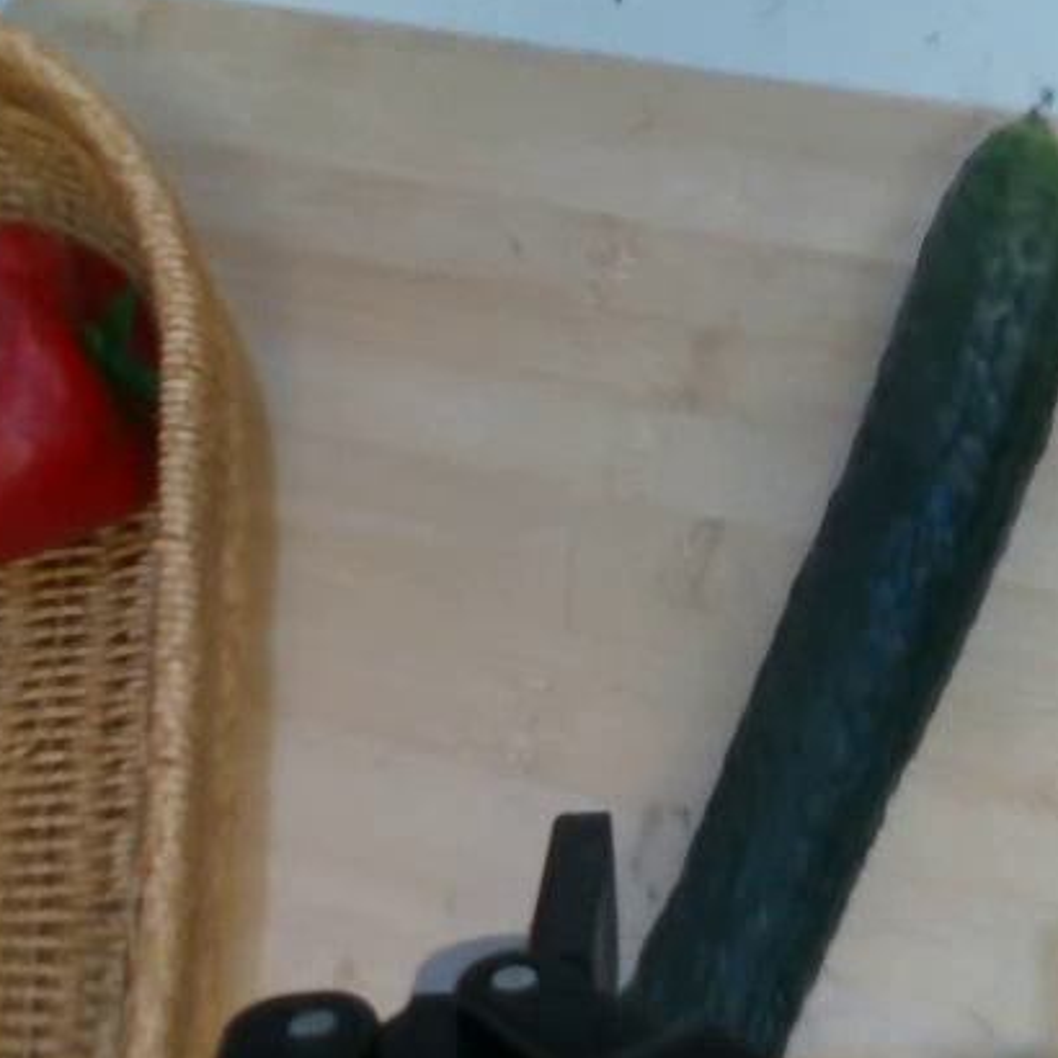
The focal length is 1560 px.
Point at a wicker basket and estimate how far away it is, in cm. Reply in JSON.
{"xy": [39, 710], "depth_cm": 38.6}
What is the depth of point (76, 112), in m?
0.356
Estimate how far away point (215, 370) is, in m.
0.341
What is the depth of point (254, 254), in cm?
42.1
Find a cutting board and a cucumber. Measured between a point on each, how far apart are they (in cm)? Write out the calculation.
Cutting board: at (563, 303), depth ~ 39.9 cm
Cucumber: at (958, 414), depth ~ 33.1 cm
Gap across the image ~ 9.5 cm
Depth gap = 39.9 - 33.1 = 6.8 cm
Total distance = sqrt(gap across the image**2 + depth gap**2) = sqrt(9.5**2 + 6.8**2) = 11.7 cm
